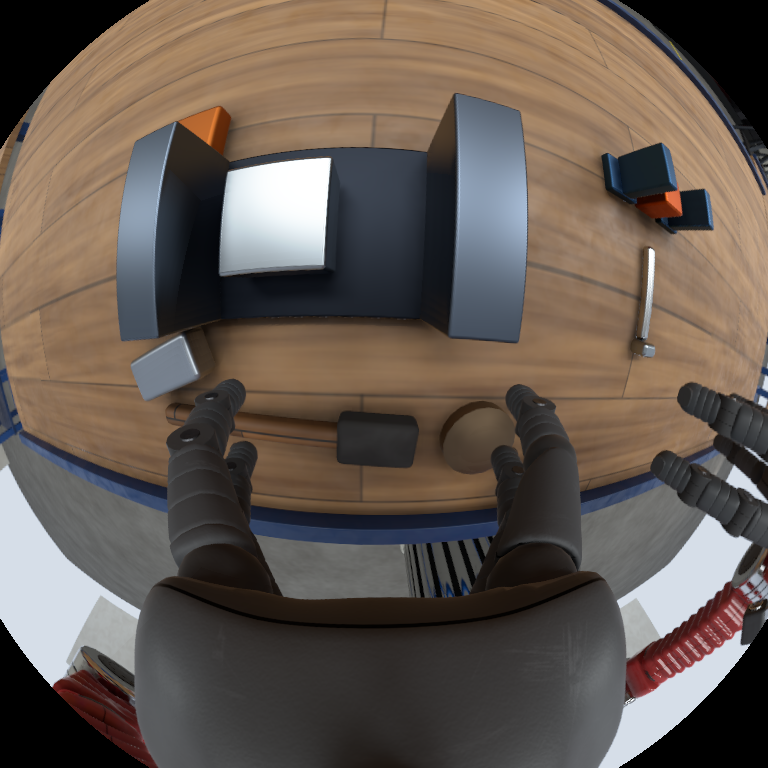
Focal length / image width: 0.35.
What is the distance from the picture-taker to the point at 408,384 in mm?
238

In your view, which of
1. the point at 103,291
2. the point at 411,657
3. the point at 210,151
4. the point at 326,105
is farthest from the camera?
the point at 103,291

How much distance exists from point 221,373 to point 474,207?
0.798ft

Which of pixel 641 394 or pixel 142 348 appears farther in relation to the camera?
pixel 641 394

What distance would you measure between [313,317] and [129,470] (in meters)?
0.379

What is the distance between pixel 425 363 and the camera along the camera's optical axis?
0.233m

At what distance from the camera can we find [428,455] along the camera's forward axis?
0.870ft

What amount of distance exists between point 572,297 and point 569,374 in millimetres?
82

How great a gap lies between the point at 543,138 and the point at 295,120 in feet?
0.783

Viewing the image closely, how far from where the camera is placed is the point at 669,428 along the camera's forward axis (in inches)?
11.44

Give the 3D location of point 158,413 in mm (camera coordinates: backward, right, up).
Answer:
(-237, -262, -34)

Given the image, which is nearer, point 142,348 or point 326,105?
point 326,105

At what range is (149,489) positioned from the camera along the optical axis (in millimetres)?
259

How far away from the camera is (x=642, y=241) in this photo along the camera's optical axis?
0.190 m

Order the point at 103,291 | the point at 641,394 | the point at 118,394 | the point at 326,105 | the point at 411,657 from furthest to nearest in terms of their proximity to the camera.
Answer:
1. the point at 641,394
2. the point at 118,394
3. the point at 103,291
4. the point at 326,105
5. the point at 411,657

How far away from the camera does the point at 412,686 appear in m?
0.015

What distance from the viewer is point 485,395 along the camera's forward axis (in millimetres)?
246

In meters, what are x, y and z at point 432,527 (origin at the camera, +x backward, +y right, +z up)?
(-0.272, 0.054, -0.161)

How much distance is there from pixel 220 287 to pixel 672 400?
2.083 ft

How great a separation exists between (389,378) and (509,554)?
0.652 ft

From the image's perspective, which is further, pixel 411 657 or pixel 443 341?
pixel 443 341

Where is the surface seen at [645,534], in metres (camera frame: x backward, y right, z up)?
(-2.052, 3.607, -2.076)

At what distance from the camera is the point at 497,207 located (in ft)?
0.338
